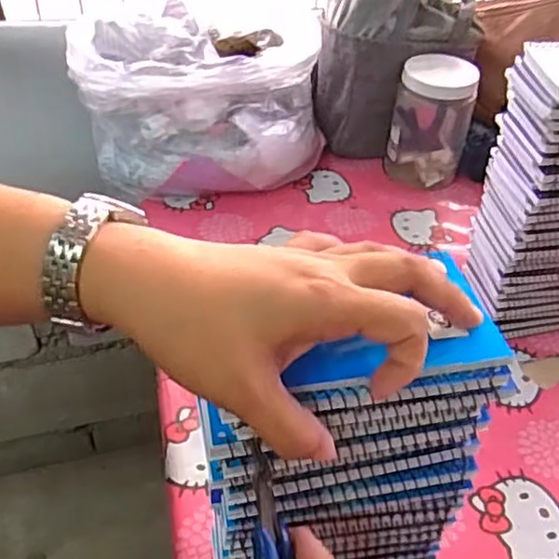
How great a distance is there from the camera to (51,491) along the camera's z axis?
1304mm

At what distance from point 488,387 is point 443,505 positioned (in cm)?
9.1

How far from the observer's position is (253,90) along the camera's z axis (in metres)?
0.770

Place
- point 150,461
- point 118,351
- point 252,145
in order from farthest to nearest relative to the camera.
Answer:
point 150,461 > point 118,351 > point 252,145

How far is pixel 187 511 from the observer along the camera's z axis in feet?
1.770

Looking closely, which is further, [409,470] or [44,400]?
[44,400]

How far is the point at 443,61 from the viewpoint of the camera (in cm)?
85.6

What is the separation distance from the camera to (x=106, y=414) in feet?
4.340

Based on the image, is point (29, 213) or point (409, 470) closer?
point (29, 213)

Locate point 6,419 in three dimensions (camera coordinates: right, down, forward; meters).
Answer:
(-0.511, 0.264, 1.248)

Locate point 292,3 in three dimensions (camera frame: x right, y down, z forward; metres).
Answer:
(0.018, -0.394, 0.944)

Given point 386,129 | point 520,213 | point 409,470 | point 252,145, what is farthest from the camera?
point 386,129

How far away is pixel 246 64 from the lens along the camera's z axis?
75.6 cm

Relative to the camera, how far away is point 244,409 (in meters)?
0.257

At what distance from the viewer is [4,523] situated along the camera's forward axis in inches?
49.48

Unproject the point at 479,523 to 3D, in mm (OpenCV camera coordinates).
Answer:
(167, 204, 539)

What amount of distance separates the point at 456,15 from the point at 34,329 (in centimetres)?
84.3

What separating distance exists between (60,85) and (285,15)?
0.331 m

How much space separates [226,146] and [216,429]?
57.2 cm

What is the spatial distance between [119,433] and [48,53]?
0.807m

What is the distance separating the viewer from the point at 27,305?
0.280 m

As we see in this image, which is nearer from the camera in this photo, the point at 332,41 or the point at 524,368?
the point at 524,368

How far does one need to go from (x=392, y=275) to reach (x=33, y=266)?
151 millimetres
